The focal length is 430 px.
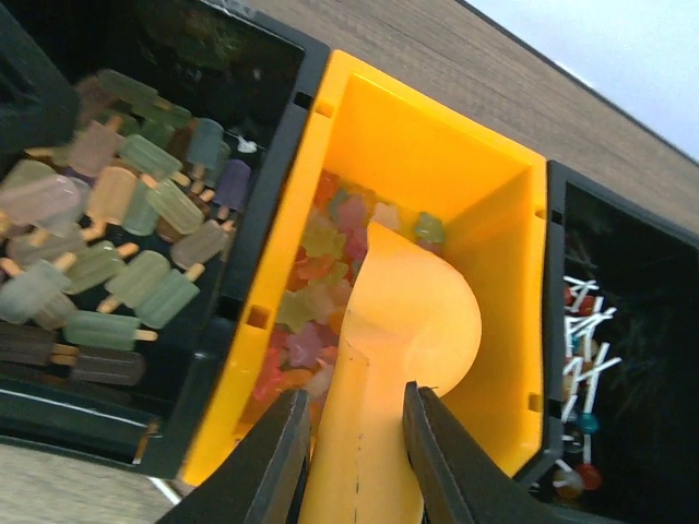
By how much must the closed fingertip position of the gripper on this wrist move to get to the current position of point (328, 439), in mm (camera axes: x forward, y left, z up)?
(-7, 6, -2)

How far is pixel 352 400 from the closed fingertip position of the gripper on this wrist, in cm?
0.3

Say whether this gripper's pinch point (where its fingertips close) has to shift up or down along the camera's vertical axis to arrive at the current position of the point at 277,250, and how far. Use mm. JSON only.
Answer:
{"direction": "up", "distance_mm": 38}

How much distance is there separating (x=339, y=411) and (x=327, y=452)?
1.1cm

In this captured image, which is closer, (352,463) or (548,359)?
(352,463)

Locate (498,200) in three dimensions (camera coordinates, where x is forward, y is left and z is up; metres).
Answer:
(0.223, -0.079, 0.032)

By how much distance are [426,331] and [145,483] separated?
0.451 ft

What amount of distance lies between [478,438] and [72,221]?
19.7cm

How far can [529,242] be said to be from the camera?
195mm

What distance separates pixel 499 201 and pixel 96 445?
0.675 ft

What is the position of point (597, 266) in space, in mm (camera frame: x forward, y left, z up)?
(266, -158, -3)

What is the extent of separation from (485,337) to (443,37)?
25.7 cm

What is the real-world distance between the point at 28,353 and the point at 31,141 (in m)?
0.100

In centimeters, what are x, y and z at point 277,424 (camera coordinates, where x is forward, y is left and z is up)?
(7.5, 1.2, -2.9)

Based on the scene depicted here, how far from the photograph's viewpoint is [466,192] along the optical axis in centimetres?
23.2

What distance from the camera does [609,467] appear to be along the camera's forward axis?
23.9 centimetres

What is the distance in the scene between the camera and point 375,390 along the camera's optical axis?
0.326 feet

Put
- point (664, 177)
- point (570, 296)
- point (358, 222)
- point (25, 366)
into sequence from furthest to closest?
point (664, 177) > point (570, 296) > point (358, 222) > point (25, 366)

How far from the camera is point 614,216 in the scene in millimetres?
223

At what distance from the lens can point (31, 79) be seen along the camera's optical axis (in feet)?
0.343

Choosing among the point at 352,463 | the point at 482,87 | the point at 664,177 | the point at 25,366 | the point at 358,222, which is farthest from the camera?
the point at 664,177

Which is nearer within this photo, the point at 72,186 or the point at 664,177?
the point at 72,186

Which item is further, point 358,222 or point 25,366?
point 358,222

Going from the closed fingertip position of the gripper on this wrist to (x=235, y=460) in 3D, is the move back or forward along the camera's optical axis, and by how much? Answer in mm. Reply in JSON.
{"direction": "back", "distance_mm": 32}

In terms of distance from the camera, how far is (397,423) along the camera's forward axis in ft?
0.301

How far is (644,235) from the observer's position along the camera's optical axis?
0.231m

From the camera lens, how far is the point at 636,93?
424 millimetres
